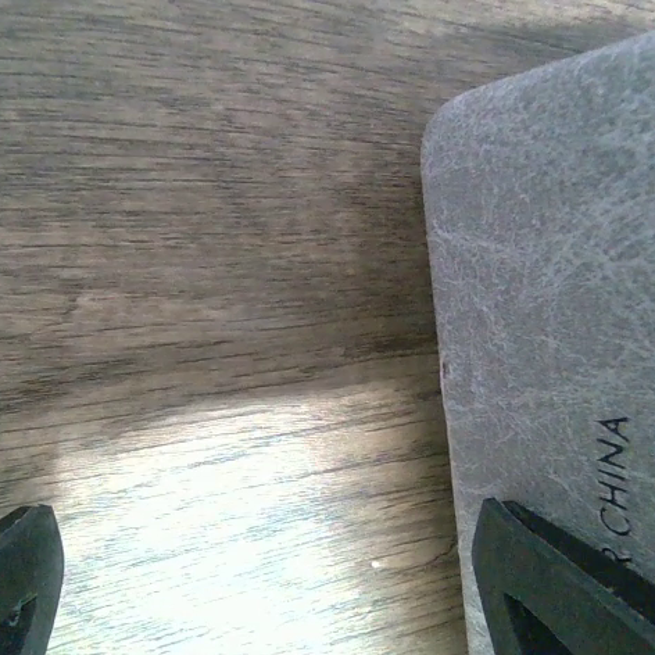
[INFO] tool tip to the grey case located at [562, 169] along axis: 0.2 inches
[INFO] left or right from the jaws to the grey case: right
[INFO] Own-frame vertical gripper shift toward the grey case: up
